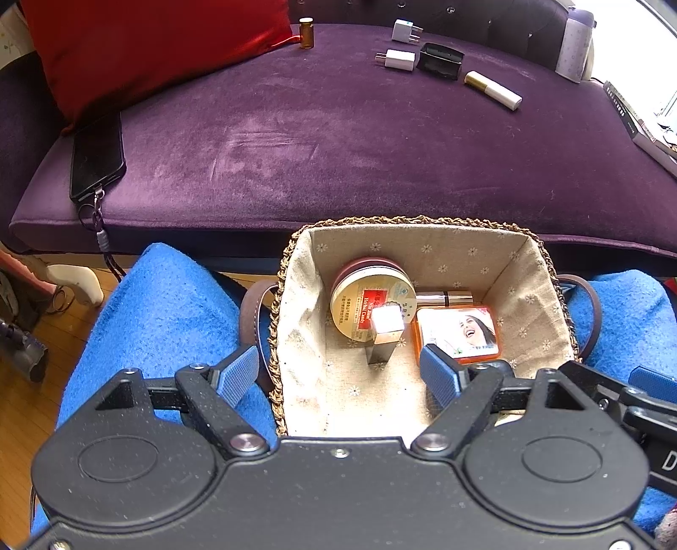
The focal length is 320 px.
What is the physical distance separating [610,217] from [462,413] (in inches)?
15.06

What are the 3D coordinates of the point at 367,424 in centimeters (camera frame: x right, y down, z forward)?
(2.3, 13.0, 25.6)

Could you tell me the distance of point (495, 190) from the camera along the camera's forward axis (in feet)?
0.91

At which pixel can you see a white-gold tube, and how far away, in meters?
[493, 89], 0.340 meters

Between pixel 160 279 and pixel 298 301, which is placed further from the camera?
pixel 298 301

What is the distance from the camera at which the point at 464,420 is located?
0.07 m

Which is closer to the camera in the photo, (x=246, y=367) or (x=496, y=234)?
(x=246, y=367)

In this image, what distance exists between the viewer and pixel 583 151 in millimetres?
323

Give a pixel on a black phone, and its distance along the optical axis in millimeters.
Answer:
[97, 156], 272 millimeters

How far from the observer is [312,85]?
0.34 metres

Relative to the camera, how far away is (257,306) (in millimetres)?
186

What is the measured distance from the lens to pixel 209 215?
0.26 meters

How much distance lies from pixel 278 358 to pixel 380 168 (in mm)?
190

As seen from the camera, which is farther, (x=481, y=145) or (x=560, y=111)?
(x=560, y=111)

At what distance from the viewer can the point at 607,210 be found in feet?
0.93

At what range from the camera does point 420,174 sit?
0.28 m

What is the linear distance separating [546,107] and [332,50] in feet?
1.13

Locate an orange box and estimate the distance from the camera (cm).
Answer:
(458, 334), 27.9 cm

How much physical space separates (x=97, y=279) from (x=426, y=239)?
2.398 feet

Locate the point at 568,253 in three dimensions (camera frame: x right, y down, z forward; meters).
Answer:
(0.251, -0.024, 0.284)

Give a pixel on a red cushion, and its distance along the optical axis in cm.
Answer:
(148,46), 27.5 cm

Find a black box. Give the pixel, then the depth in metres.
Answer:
[440,61], 0.348 metres

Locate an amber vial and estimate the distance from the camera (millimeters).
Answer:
(306, 32), 374 millimeters
